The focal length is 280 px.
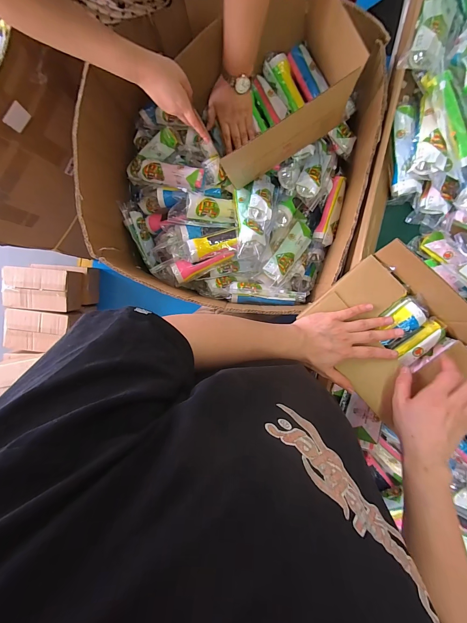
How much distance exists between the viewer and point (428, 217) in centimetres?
58.1

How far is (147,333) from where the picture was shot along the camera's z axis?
0.865 feet

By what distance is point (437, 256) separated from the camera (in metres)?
0.565

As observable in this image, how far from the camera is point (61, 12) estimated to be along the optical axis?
1.297 ft

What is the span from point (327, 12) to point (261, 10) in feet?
0.413

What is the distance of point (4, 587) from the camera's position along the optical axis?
98 millimetres

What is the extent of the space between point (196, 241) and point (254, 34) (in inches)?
14.81

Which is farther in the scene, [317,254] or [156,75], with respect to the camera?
[317,254]

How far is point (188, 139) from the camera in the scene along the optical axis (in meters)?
0.712

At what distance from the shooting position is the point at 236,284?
702 mm

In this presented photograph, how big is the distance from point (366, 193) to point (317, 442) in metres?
0.521

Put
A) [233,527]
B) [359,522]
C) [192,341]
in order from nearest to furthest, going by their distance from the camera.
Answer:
[233,527] → [359,522] → [192,341]

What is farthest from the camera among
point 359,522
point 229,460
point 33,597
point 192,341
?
point 192,341

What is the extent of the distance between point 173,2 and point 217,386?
2.613 feet

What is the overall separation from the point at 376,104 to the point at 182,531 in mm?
761

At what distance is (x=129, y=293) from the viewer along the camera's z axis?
1.535 meters

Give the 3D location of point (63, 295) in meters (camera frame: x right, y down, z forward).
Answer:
(-0.696, -0.068, 1.140)

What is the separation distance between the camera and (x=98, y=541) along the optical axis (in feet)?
0.386

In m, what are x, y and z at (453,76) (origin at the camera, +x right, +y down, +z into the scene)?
(0.391, -0.417, 0.493)

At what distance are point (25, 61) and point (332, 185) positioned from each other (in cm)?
74.2

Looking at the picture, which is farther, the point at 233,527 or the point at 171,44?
the point at 171,44

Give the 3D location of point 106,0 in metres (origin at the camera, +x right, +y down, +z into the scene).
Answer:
(-0.218, -0.535, 0.478)

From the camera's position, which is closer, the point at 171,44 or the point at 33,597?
the point at 33,597
